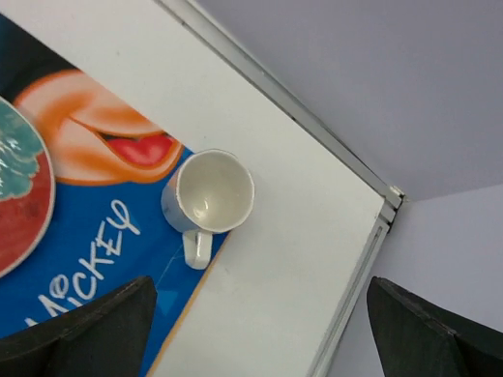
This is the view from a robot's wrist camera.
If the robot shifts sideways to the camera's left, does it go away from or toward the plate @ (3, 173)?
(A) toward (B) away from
A
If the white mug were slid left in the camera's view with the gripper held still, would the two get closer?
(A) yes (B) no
B
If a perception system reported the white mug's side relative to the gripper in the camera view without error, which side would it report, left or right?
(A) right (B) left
B
